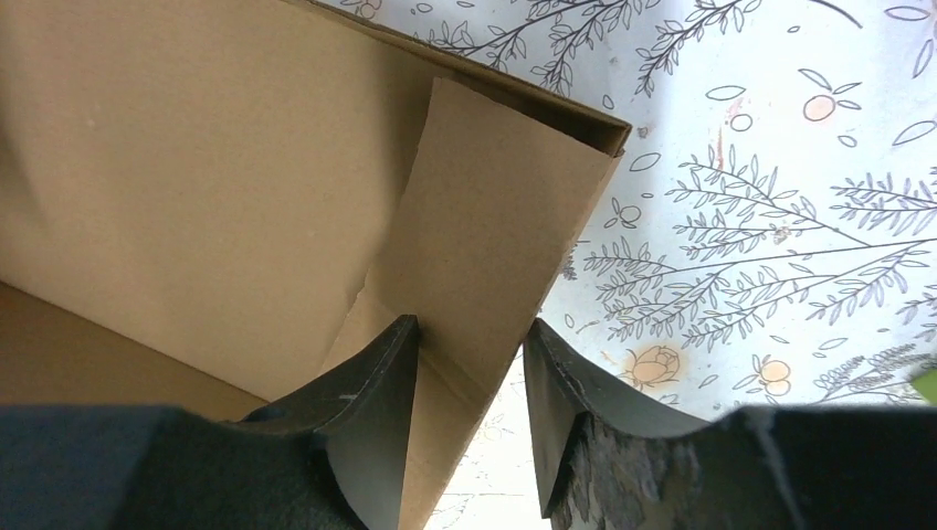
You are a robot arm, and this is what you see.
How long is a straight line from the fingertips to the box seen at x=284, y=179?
10.1 centimeters

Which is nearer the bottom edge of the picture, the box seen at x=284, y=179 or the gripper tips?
the gripper tips

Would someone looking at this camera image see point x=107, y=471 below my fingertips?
yes

